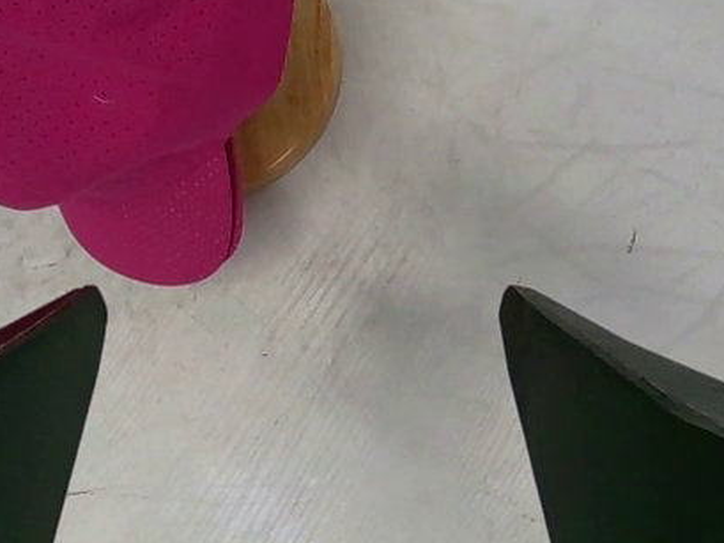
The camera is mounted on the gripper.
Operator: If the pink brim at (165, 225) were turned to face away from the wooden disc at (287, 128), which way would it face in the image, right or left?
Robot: left
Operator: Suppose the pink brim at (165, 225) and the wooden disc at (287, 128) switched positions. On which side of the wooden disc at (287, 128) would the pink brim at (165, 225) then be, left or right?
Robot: right
